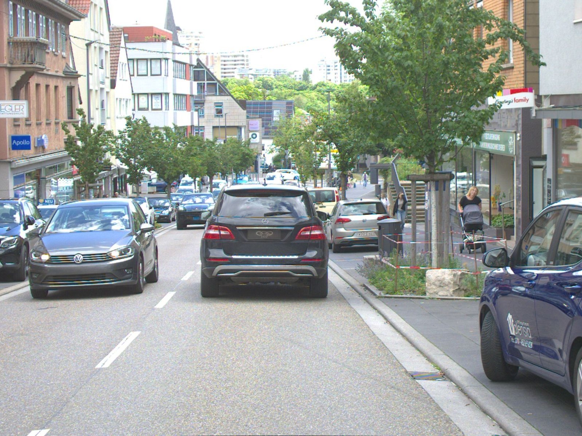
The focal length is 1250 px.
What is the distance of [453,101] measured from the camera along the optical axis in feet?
63.2

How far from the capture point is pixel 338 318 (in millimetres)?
15704

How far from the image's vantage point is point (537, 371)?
9.00 metres

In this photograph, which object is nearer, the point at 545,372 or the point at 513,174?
the point at 545,372

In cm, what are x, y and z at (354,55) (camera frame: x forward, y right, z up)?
(1935, 98, 250)

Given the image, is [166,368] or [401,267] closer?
[166,368]

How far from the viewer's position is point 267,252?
17.7 metres

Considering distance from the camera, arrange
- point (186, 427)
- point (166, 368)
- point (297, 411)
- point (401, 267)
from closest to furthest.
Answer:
point (186, 427), point (297, 411), point (166, 368), point (401, 267)

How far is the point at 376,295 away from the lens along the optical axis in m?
19.2

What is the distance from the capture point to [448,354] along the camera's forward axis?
11945 mm

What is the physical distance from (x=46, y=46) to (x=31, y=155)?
169 inches

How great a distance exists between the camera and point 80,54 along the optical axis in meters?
61.3

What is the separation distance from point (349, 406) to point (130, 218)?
517 inches

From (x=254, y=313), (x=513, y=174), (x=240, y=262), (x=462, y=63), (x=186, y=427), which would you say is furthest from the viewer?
(x=513, y=174)

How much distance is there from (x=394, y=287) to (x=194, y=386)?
387 inches

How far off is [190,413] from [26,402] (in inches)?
54.8

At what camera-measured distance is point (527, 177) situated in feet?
101

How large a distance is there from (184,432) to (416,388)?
101 inches

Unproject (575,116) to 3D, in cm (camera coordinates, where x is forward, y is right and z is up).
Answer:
(2423, 551, 196)

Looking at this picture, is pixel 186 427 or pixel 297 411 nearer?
pixel 186 427

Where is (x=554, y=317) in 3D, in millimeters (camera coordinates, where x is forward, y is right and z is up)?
(8415, 1778, -664)

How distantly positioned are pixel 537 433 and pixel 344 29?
1336cm

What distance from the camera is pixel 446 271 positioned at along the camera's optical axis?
18.0 meters
